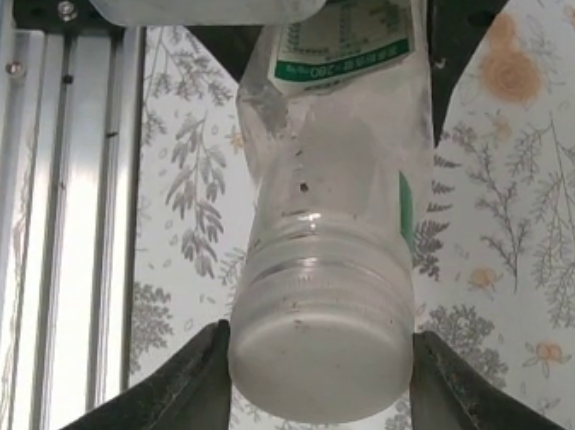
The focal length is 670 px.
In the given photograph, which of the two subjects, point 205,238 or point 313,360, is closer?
point 313,360

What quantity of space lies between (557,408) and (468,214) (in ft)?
0.445

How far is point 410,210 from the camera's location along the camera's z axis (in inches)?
6.89

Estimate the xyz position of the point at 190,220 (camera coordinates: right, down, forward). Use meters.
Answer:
(-0.060, 0.004, 0.424)

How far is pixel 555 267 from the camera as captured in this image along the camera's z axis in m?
0.431

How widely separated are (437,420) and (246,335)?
4.2 centimetres

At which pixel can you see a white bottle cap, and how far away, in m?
(323, 352), 0.131 m

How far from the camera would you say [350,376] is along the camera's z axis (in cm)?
13.4

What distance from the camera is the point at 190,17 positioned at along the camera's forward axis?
0.391 feet

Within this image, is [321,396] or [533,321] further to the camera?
[533,321]

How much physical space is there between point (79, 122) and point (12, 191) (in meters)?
0.061

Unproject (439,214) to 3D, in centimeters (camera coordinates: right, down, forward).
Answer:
(10.0, 0.0, 43.8)

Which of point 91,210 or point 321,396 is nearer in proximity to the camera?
point 321,396

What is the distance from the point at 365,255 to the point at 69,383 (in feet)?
0.972

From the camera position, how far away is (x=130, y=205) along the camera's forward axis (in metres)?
0.425

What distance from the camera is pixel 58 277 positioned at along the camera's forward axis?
407 millimetres

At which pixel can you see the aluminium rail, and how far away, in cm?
(38, 278), 40.6 cm

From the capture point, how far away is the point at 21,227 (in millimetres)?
415

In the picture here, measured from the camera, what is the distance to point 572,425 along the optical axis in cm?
39.7
